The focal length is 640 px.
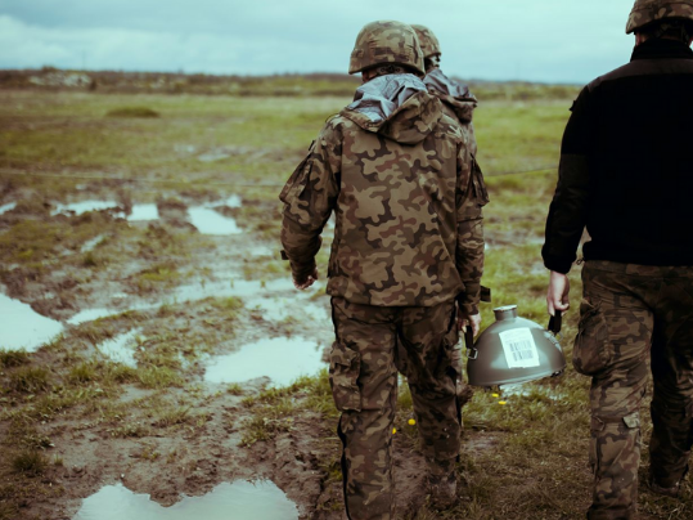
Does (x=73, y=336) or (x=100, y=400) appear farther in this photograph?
(x=73, y=336)

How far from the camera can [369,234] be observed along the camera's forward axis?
9.43ft

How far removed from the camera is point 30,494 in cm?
373

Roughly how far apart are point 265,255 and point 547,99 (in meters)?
52.6

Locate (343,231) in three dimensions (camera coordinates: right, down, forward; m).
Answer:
(-0.01, -0.13, 2.93)

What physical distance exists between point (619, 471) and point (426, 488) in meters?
1.26

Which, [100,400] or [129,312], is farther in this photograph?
[129,312]

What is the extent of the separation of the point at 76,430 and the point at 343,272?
261 cm

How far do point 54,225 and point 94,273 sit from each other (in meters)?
2.86

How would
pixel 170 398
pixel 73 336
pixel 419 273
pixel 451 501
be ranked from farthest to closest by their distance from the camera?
1. pixel 73 336
2. pixel 170 398
3. pixel 451 501
4. pixel 419 273

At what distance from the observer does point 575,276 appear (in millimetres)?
7649

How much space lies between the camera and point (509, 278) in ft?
24.9

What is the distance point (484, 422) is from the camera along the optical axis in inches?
173

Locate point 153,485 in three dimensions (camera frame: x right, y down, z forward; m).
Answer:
(-1.15, 1.35, 3.88)

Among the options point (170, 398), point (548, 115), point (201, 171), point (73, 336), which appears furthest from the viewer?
point (548, 115)

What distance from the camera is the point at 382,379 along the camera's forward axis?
2904 mm

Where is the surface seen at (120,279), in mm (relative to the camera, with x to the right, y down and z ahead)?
(-2709, 242, 7839)

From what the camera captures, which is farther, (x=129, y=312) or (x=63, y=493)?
(x=129, y=312)

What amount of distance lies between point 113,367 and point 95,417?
773 millimetres

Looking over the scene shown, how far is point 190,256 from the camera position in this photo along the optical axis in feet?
29.0

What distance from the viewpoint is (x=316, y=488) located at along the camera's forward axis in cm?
379

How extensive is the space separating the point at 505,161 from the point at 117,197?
10.3 meters

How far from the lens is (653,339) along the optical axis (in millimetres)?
3021
